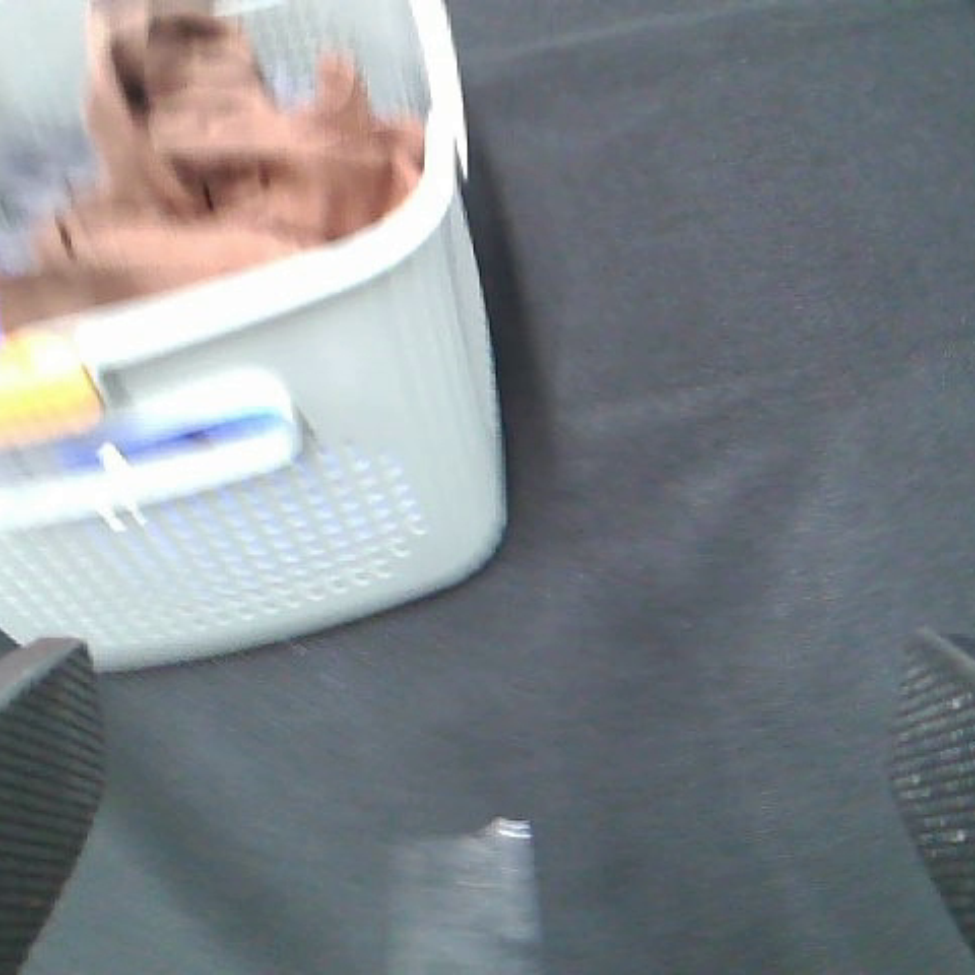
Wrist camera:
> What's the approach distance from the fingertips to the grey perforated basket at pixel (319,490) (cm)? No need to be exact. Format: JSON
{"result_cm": 24}
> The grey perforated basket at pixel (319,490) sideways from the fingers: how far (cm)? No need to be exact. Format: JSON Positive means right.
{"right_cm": -6}
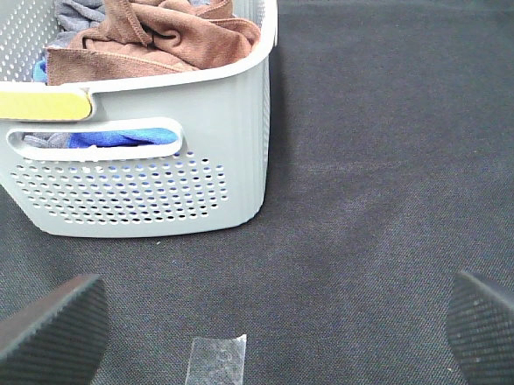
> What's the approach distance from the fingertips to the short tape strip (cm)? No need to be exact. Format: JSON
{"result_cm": 17}
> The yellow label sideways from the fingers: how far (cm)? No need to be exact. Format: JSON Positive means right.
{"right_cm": -14}
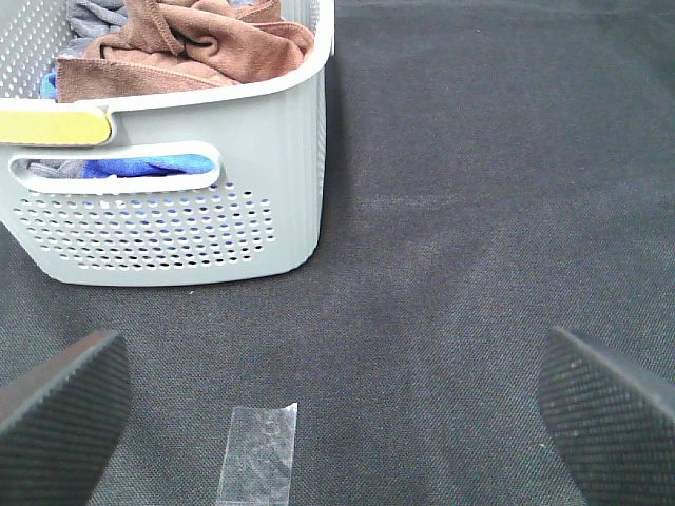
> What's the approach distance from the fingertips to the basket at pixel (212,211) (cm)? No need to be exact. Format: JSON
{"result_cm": 23}
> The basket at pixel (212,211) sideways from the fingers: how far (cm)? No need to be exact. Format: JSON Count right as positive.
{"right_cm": -8}
